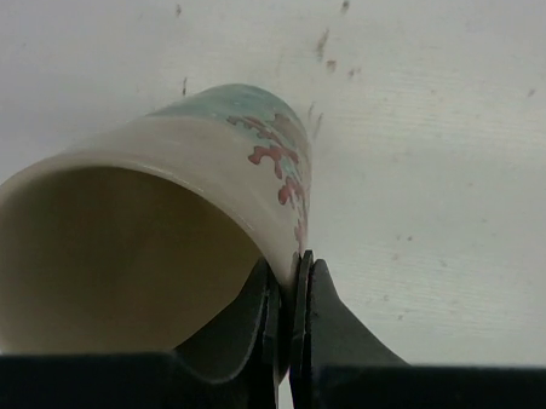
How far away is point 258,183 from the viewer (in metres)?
0.13

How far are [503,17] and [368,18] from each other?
0.09 m

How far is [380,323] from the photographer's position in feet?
1.10

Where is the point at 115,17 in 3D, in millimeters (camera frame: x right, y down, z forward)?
(-101, -121, 318)

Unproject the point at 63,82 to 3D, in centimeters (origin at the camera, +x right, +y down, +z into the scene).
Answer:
(-13.9, -8.1, 32.8)

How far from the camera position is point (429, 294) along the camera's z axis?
1.074 ft

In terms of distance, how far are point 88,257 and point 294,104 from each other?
0.19 meters

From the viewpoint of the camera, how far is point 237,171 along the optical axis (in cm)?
13.3

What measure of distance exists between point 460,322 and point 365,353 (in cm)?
28.7

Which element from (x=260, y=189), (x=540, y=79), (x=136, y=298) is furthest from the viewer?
(x=540, y=79)

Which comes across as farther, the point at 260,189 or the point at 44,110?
the point at 44,110

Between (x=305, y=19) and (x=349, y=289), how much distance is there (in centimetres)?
18.5

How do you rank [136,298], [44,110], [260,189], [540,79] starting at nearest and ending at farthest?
[260,189] < [136,298] < [540,79] < [44,110]

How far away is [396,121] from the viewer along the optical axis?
1.017 feet

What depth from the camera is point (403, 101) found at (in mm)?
307

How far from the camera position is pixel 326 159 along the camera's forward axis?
319 millimetres

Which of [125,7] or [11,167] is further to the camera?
[11,167]

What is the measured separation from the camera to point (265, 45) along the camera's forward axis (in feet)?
1.02

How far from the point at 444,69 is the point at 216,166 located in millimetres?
228

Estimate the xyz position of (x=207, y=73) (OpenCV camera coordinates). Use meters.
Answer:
(-0.042, -0.086, 0.317)

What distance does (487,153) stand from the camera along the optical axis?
1.008ft

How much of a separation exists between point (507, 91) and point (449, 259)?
12.0 centimetres
